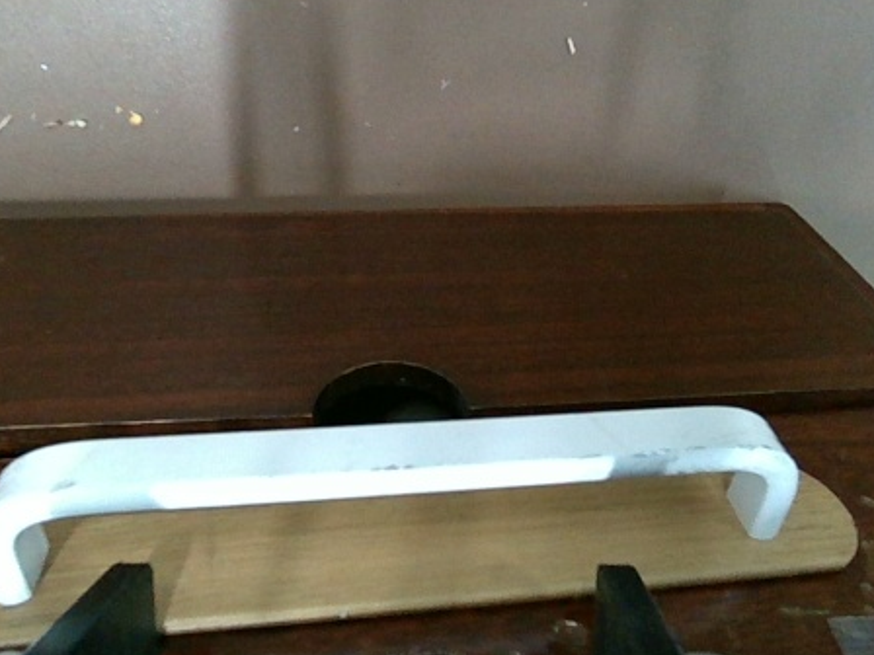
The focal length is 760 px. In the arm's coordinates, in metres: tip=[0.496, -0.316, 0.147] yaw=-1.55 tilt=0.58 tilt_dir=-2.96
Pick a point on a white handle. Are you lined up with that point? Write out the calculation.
White handle: at (318, 464)
Where the gripper would land: (374, 584)
Error right in the picture ≈ -0.007 m
Error up in the picture ≈ 0.040 m
Picture right, in the arm's axes = (cos(yaw), sin(yaw)) = (cos(-1.55), sin(-1.55)) = (0.021, -1.000)
Picture up, in the arm's axes = (-sin(yaw), cos(yaw)) = (1.000, 0.021)
Move = error right × picture right + error up × picture up = -0.007 × (0.021, -1.000) + 0.040 × (1.000, 0.021) = (0.040, 0.008) m
Target = tip + move = (0.496, -0.316) + (0.040, 0.008) = (0.536, -0.308) m
Length of the move = √(0.040² + 0.008²) = 0.041 m
Lined up (within 0.02 m)? 0.041 ≥ 0.02, so no
